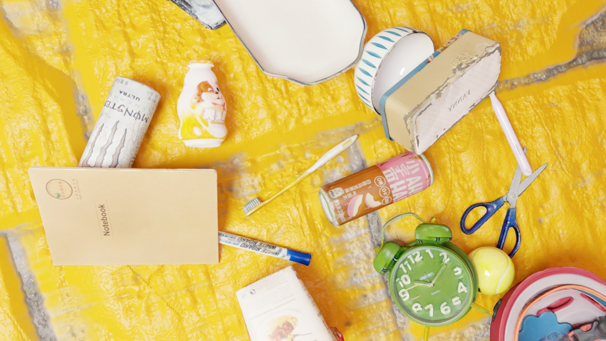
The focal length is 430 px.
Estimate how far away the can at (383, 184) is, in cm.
58.6
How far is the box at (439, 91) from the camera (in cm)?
57.2
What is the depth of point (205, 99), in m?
0.525
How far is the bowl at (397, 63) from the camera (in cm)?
57.6
